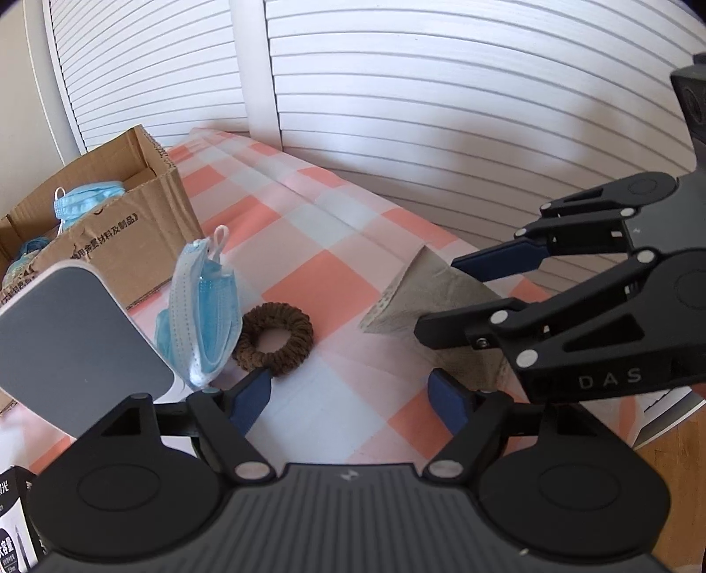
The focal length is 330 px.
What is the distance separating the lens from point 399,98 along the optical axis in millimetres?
295

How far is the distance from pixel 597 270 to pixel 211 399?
42.8 cm

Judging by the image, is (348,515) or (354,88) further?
(354,88)

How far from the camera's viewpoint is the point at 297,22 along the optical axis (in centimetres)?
26.1

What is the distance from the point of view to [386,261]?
21.8 centimetres

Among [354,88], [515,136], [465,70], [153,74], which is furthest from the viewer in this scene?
[153,74]

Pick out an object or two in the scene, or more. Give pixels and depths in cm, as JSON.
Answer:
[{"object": "brown scrunchie", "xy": [275, 338], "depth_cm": 18.3}]

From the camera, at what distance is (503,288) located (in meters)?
0.199

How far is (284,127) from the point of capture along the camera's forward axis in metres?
0.375

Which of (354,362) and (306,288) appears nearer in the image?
(354,362)

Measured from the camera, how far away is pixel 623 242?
11.2cm

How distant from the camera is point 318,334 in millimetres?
184

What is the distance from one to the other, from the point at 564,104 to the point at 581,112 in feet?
0.063

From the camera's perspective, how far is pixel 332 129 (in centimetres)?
35.5

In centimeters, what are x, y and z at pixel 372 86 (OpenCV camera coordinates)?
(2.5, -22.1, 29.5)

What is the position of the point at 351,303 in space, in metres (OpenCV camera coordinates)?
(0.002, 0.004, 0.197)

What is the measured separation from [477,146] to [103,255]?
34.5 centimetres

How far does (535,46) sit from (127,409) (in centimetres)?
36.7
